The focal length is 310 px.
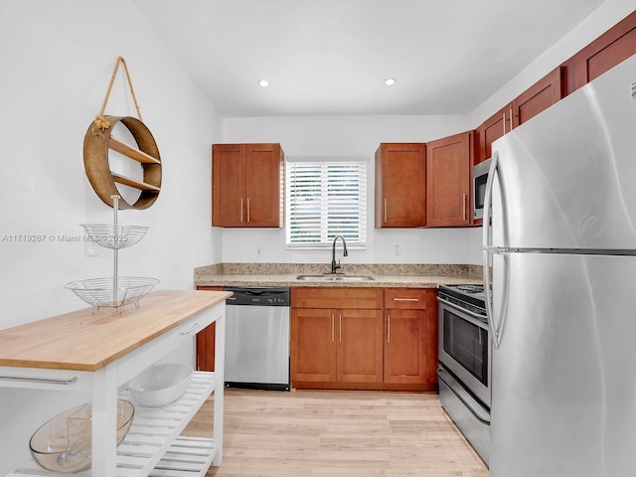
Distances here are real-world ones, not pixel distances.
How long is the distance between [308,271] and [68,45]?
2551 millimetres

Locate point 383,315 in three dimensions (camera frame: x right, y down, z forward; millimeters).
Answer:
(565, 669, 2678)

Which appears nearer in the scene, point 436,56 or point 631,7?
point 631,7

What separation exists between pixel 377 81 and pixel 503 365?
91.7 inches

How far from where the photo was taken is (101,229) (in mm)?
1505

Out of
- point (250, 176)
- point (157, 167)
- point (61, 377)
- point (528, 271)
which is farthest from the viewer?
point (250, 176)

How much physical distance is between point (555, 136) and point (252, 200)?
248cm

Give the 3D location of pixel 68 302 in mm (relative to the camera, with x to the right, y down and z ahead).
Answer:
(-1107, 284, 1365)

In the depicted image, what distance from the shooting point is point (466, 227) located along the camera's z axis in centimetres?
309

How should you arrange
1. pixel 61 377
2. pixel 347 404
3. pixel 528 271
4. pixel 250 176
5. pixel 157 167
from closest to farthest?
pixel 61 377 → pixel 528 271 → pixel 157 167 → pixel 347 404 → pixel 250 176

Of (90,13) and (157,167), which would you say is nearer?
(90,13)

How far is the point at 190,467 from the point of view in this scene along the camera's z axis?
1.60m

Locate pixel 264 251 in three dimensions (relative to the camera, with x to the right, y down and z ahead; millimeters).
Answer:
(-584, 147, 3389)

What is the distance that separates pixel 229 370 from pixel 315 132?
253 cm

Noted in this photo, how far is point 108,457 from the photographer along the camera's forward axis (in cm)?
85

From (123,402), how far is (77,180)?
39.4 inches

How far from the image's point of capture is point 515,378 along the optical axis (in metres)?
1.28

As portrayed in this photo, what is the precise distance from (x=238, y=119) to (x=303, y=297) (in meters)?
2.13

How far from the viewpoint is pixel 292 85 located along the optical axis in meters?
2.72

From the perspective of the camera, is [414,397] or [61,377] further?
[414,397]

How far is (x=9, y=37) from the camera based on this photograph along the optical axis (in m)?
1.11

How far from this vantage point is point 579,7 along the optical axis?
5.92 feet

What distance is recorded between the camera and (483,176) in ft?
7.48
